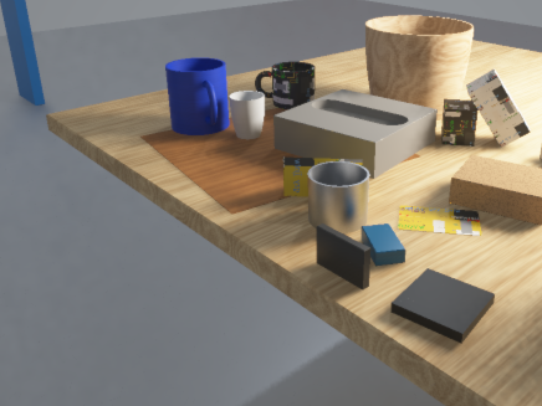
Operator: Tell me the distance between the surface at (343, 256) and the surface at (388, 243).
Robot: 6 cm
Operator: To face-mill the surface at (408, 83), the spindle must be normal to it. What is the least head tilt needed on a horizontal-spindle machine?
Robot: 8 deg
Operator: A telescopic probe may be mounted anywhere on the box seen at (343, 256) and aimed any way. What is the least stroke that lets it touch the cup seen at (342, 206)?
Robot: 5 cm
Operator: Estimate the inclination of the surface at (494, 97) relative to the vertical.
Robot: 0 deg
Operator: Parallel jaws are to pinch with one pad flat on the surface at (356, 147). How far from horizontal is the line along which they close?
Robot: 0 deg
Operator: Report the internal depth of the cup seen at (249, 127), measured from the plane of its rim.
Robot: 6 cm
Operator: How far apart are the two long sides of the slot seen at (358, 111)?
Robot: 5 cm
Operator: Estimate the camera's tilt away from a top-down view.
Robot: 63 deg
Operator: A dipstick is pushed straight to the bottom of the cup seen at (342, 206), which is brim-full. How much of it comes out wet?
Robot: 5 cm
